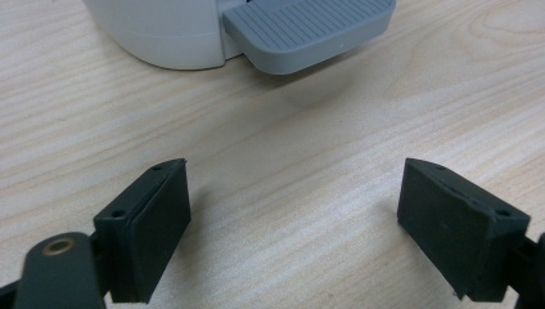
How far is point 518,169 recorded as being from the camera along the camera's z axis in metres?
0.117

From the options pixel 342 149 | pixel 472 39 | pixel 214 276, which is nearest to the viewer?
pixel 214 276

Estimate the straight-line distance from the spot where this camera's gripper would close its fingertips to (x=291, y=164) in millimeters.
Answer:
5

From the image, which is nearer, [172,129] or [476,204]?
[476,204]

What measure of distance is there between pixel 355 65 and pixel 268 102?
5.2cm

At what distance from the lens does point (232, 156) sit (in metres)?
0.118

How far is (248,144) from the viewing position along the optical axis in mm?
121

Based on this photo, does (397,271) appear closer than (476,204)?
No

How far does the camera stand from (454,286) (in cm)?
7.0

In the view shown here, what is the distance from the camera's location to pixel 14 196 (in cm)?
10.7

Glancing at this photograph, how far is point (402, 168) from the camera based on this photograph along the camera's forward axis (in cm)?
11.6

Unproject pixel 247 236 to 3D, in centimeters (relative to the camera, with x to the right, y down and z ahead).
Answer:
(-0.9, 3.0, 10.1)

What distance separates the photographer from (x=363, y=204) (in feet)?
0.355

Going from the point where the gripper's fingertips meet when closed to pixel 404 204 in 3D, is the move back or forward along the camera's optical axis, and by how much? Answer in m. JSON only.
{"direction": "back", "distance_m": 0.025}

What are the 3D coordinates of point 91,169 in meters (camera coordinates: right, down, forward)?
(-0.074, 0.006, 0.114)

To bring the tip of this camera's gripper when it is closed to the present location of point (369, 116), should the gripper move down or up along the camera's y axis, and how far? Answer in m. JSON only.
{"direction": "up", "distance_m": 0.025}

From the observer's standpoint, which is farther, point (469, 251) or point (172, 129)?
point (172, 129)

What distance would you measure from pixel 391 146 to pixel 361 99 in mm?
27

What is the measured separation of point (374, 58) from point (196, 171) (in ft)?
0.357

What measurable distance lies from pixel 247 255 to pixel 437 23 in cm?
16.8

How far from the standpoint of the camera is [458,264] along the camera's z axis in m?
0.069

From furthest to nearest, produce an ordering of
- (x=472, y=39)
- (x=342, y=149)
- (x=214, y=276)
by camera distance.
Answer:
(x=472, y=39), (x=342, y=149), (x=214, y=276)

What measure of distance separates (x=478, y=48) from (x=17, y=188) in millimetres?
231

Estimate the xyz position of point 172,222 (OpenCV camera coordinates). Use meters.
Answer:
(-0.028, 0.019, 0.078)

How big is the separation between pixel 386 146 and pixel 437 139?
2.4 centimetres

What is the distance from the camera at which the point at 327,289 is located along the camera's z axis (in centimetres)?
9.3

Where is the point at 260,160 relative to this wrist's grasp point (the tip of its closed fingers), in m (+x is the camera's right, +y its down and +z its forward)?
(-0.015, -0.005, 0.004)
